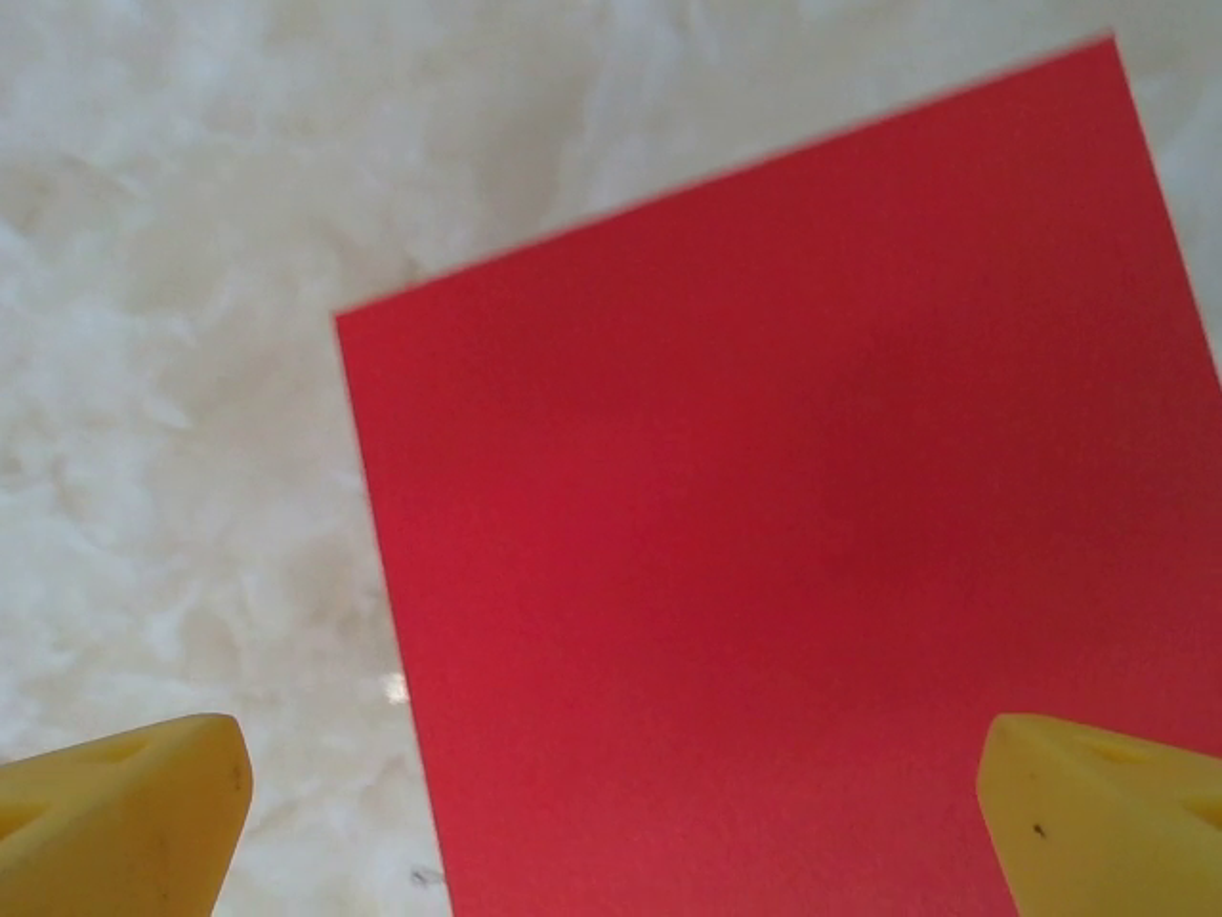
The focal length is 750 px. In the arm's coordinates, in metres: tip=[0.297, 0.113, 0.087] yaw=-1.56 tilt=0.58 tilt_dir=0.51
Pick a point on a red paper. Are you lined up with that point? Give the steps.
Red paper: at (808, 467)
Where the gripper would land: (716, 642)
Offset right in the image: about 0.020 m
Offset up in the image: about 0.039 m
Image right, in the arm's axes = (cos(yaw), sin(yaw)) = (cos(-1.56), sin(-1.56)) = (0.011, -1.000)
Image up, in the arm's axes = (-sin(yaw), cos(yaw)) = (1.000, 0.011)
Move = offset right * image right + offset up * image up = 0.020 * (0.011, -1.000) + 0.039 * (1.000, 0.011) = (0.039, -0.020) m
Target = tip + move = (0.297, 0.113) + (0.039, -0.020) = (0.336, 0.093) m
Distance to move = sqrt(0.039^2 + (-0.020)^2) = 0.044 m
Lined up (within 0.02 m)? 0.044 >= 0.02, so no
